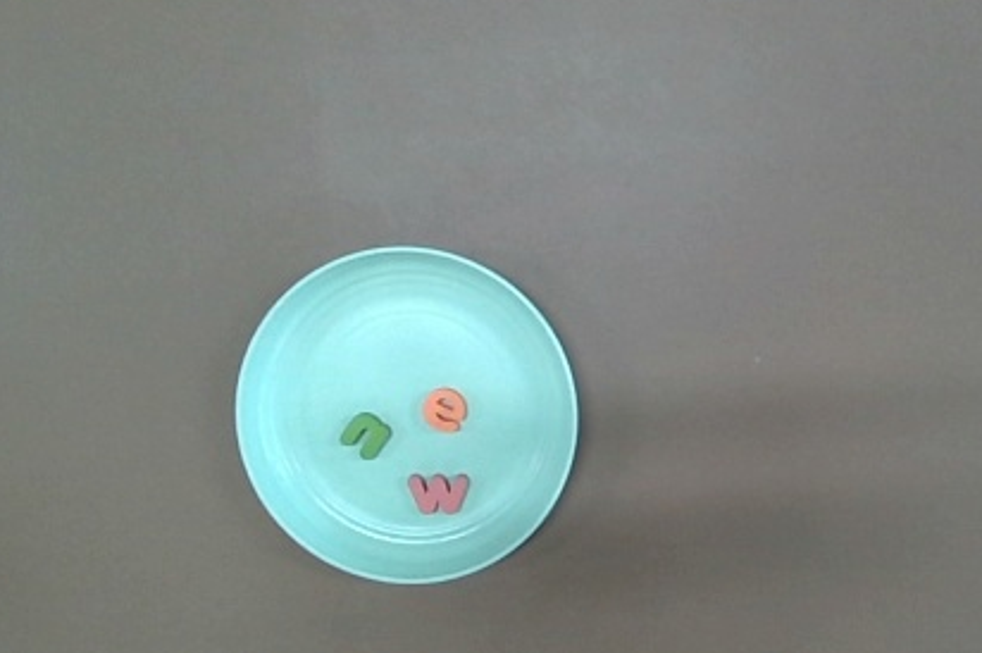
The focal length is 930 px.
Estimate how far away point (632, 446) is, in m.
0.558
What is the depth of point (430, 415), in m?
0.550
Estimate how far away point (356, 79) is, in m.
0.535
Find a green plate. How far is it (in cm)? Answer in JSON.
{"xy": [406, 415], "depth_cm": 55.2}
